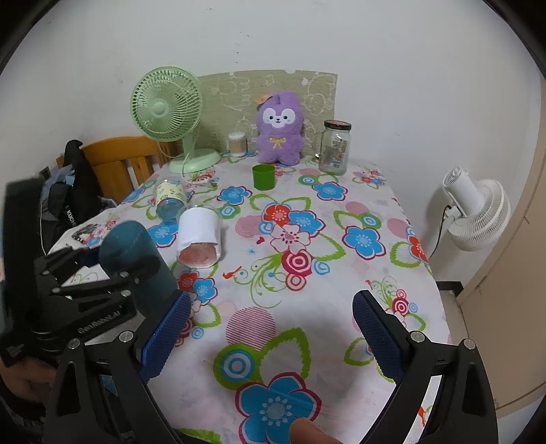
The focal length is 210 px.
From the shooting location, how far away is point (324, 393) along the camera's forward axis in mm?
167

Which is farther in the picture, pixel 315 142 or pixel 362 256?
pixel 315 142

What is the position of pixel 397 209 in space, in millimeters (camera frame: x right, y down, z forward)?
(288, -54, 415)

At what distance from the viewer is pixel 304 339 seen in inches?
8.58

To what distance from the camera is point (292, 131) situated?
53.4cm

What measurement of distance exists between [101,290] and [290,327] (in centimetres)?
20.1

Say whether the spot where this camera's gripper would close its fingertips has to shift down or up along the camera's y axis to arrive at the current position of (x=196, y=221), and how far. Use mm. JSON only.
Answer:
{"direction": "up", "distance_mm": 54}

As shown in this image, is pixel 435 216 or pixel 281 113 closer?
pixel 281 113

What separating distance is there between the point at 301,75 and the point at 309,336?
2.135 ft

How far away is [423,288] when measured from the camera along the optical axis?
0.255 metres

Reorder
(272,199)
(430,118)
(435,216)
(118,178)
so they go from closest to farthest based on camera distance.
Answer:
(272,199) → (430,118) → (435,216) → (118,178)

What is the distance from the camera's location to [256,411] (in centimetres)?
15.5

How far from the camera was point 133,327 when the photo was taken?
0.218 m

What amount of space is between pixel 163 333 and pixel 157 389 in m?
0.179

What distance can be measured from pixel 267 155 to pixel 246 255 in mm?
360

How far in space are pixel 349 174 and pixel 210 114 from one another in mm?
490

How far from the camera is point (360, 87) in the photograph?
47.9cm

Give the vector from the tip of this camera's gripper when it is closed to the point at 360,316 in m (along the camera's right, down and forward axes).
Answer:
(0.047, 0.009, -0.028)

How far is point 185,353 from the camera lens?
0.661ft

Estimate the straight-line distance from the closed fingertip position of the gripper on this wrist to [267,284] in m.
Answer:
0.153

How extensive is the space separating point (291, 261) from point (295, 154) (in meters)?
0.372

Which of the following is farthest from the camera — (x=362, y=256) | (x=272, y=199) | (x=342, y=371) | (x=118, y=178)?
(x=118, y=178)

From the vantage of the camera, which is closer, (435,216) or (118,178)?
(435,216)

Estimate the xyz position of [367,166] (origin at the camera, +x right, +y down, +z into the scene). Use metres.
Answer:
(0.306, -0.212, 0.593)

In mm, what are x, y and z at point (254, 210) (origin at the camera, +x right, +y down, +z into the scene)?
(-32, -45, 410)

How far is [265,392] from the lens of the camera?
0.171m

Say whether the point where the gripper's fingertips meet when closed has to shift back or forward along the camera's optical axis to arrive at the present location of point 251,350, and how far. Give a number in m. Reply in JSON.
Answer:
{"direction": "forward", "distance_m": 0.080}
